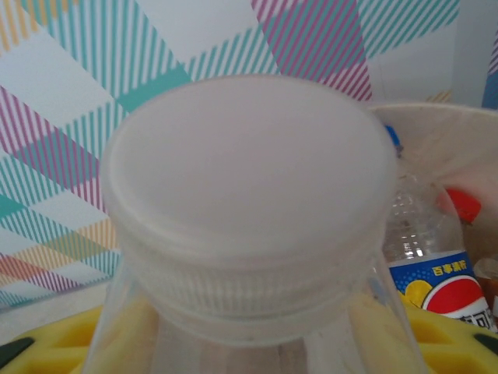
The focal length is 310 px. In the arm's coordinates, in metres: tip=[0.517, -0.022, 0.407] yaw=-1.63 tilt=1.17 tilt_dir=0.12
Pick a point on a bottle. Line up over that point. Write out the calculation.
Bottle: at (426, 278)
Where the gripper would land: (250, 303)
Error right in the image ~ 0.065 m
Error up in the image ~ 0.039 m
Image right, in the arm's axes = (cos(yaw), sin(yaw)) = (cos(-1.63), sin(-1.63)) = (-0.059, -0.998)
Image up, in the arm's axes = (-sin(yaw), cos(yaw)) = (0.998, -0.059)
Move = error right * image right + error up * image up = 0.065 * (-0.059, -0.998) + 0.039 * (0.998, -0.059) = (0.035, -0.067) m
Target = tip + move = (0.517, -0.022) + (0.035, -0.067) = (0.552, -0.089) m
Distance to move = sqrt(0.035**2 + (-0.067)**2) = 0.076 m
Lined up already (within 0.02 m)? 0.076 >= 0.02, so no
